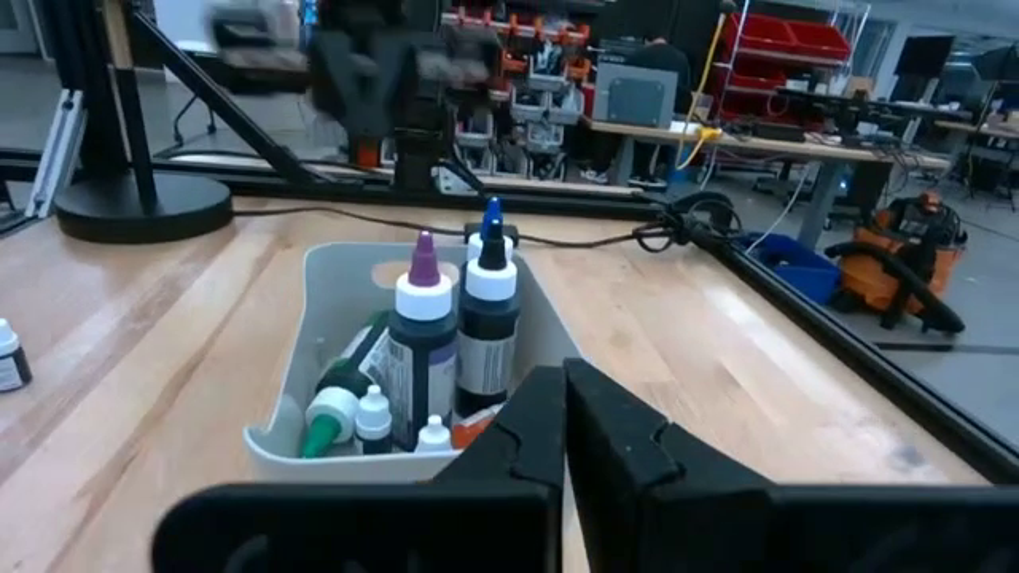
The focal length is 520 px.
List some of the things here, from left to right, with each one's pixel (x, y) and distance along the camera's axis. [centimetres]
- gray plastic bin: [341, 292], 33.7 cm
- small white-capped bottle: [373, 430], 25.1 cm
- bottle with purple cap: [422, 327], 24.9 cm
- small white-capped bottle: [433, 436], 23.5 cm
- bottle with black cap: [489, 309], 27.5 cm
- gray plastic bin: [538, 81], 205.2 cm
- gray plastic bin: [542, 137], 211.7 cm
- gray plastic bin: [566, 115], 208.8 cm
- gray box: [624, 94], 212.3 cm
- red storage bin: [760, 32], 353.7 cm
- red storage bin: [766, 77], 365.5 cm
- red storage bin: [811, 40], 356.5 cm
- blue plastic bin: [814, 276], 239.3 cm
- orange vacuum cleaner: [901, 261], 232.1 cm
- black computer monitor: [921, 56], 348.3 cm

